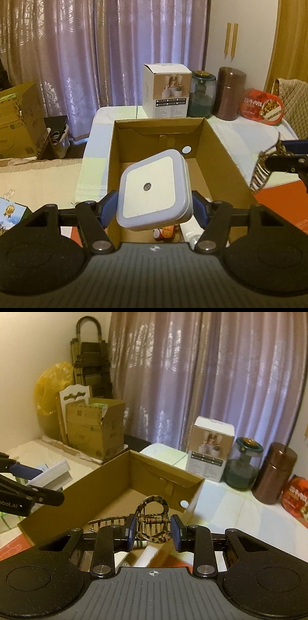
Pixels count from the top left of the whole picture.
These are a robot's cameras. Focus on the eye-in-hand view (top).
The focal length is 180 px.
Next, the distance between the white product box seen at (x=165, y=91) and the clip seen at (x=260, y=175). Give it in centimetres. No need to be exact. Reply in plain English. From the white product box seen at (x=165, y=91) to the clip seen at (x=260, y=175) it is 43 cm.
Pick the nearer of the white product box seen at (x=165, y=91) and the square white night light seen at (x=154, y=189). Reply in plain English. Comparing the white product box seen at (x=165, y=91) and the square white night light seen at (x=154, y=189), the smaller distance from the camera belongs to the square white night light.
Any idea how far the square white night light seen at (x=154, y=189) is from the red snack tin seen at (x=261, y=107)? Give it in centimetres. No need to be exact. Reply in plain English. Taking depth into account, the square white night light seen at (x=154, y=189) and the red snack tin seen at (x=261, y=107) are 70 cm apart.
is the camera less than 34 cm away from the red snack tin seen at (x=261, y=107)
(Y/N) N
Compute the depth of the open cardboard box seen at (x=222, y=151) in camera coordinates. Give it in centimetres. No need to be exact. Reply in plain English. The open cardboard box seen at (x=222, y=151) appears at a camera distance of 33 cm.
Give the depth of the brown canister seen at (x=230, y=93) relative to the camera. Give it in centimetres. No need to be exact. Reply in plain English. The brown canister seen at (x=230, y=93) is at a depth of 59 cm.
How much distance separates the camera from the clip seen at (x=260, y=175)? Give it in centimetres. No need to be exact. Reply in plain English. The range from the camera to the clip seen at (x=260, y=175) is 18 cm.
